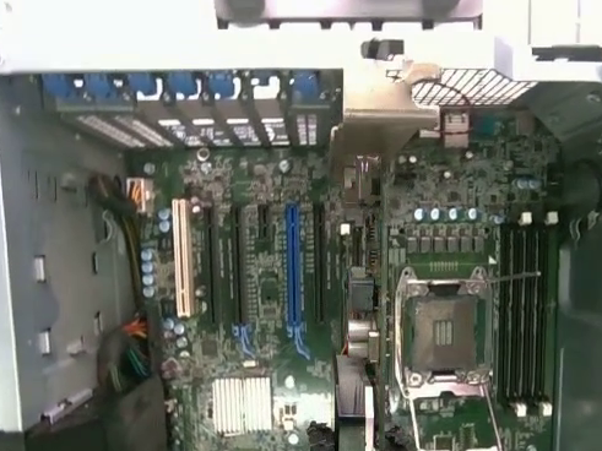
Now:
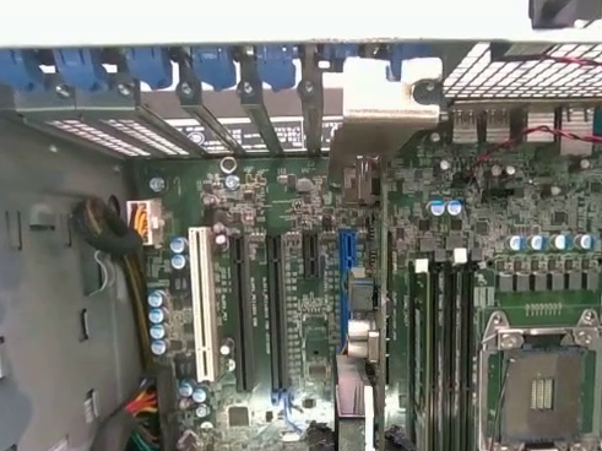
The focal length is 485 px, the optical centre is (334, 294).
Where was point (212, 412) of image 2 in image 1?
[189, 343]
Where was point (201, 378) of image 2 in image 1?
[180, 313]
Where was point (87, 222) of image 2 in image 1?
[99, 189]
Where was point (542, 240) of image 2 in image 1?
[439, 213]
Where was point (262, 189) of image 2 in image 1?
[229, 173]
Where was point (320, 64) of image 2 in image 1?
[252, 81]
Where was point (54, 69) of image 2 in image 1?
[82, 83]
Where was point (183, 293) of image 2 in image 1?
[168, 251]
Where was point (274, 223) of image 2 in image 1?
[236, 198]
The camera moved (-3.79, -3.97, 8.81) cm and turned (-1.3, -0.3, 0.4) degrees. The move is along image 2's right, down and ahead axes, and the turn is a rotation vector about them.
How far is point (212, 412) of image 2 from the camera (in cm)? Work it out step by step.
In image 1: (189, 343)
Lens distortion: small
Corrected for the turn = (189, 343) rotated by (1.3, 0.3, -0.4) degrees = (192, 333)
Disparity in y = 333 − 412 = -79 px
Pixels from centre = 333 − 294 = 39 px
Depth = (focal length × move down − pixels from centre × move ahead) / disparity = (485 × (-3.97) − 39 × 8.81) / (-79) = (-1925.45 − 343.59) / (-79) = -2269.04 / (-79) = 28.7 cm
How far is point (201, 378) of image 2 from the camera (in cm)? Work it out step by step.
In image 1: (180, 313)
Lens distortion: small
Corrected for the turn = (180, 313) rotated by (1.3, 0.3, -0.4) degrees = (183, 303)
Disparity in y = 303 − 378 = -75 px
Pixels from centre = 303 − 294 = 9 px
Depth = (focal length × move down − pixels from centre × move ahead) / disparity = (485 × (-3.97) − 9 × 8.81) / (-75) = (-1925.45 − 79.29) / (-75) = -2004.74 / (-75) = 26.7 cm
